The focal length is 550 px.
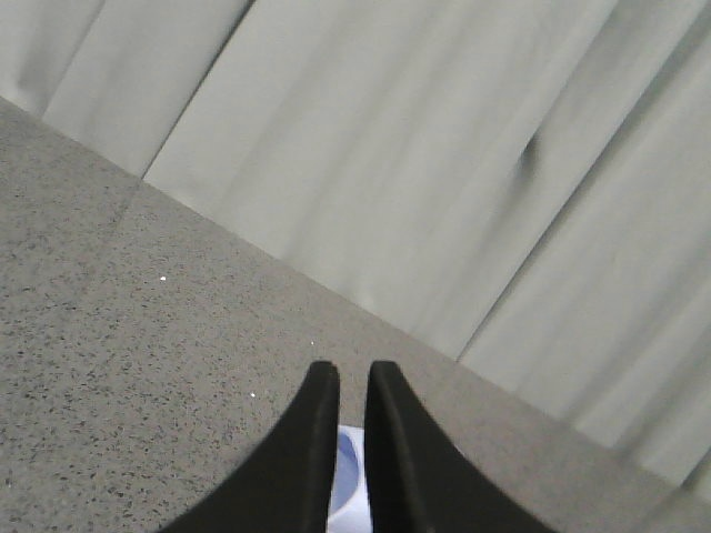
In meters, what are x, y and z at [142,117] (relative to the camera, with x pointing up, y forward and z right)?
(0.139, 0.599, -0.232)

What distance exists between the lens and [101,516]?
238 mm

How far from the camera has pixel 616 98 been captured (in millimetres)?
622

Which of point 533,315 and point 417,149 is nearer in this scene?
point 417,149

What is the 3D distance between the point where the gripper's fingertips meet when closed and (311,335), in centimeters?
40.8

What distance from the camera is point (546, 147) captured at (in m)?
0.636

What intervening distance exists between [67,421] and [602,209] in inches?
23.28

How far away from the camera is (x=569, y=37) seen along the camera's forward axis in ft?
1.973

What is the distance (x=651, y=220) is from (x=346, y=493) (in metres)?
0.549

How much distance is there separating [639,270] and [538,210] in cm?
16.3

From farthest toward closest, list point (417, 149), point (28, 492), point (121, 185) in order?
point (417, 149) > point (121, 185) > point (28, 492)

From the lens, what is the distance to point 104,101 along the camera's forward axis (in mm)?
593

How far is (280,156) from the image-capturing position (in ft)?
2.030

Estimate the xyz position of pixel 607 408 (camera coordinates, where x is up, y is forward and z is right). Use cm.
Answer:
(-21.9, 74.1, 33.6)

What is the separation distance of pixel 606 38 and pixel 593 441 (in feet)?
1.668

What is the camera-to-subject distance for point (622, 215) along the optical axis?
66.0 cm

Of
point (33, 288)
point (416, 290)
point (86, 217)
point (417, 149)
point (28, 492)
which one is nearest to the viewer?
point (28, 492)

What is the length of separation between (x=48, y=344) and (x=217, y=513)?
29.5cm

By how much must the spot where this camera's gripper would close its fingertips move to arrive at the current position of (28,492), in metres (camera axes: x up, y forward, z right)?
(-0.070, 0.112, -0.135)

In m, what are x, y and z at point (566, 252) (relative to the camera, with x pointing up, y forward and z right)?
(-0.010, 0.665, 0.253)

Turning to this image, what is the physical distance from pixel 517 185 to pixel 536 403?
303 millimetres

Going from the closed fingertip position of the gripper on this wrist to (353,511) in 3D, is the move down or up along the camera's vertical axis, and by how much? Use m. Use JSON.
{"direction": "down", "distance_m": 0.101}

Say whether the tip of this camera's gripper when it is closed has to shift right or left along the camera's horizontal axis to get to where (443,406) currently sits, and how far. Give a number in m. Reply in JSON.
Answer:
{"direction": "right", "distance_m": 0.088}

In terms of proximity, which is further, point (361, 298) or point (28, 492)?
point (361, 298)

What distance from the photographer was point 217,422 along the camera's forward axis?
0.334 meters

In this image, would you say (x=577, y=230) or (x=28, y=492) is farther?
(x=577, y=230)

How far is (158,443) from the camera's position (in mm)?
293
